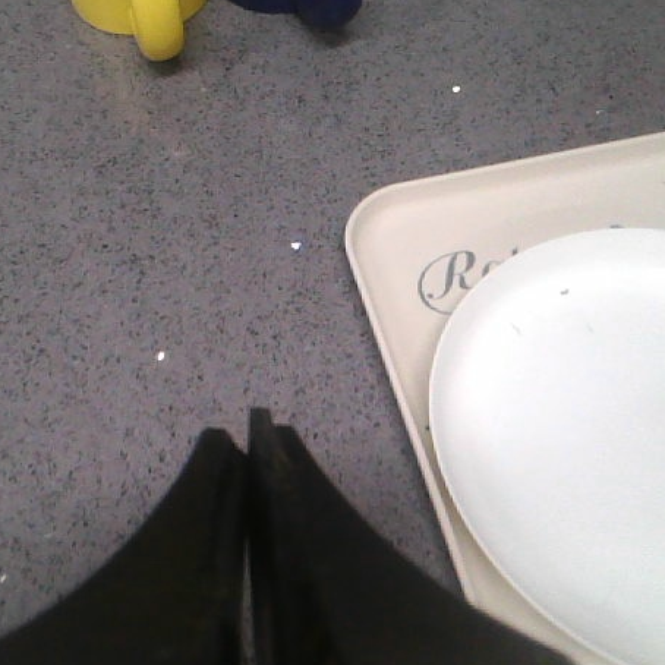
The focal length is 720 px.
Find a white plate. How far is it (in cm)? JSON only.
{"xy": [570, 388], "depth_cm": 29.5}
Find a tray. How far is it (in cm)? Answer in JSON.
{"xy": [426, 236], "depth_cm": 34.0}
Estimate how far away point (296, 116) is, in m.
0.39
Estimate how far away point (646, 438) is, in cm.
28.3
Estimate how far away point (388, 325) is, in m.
0.32
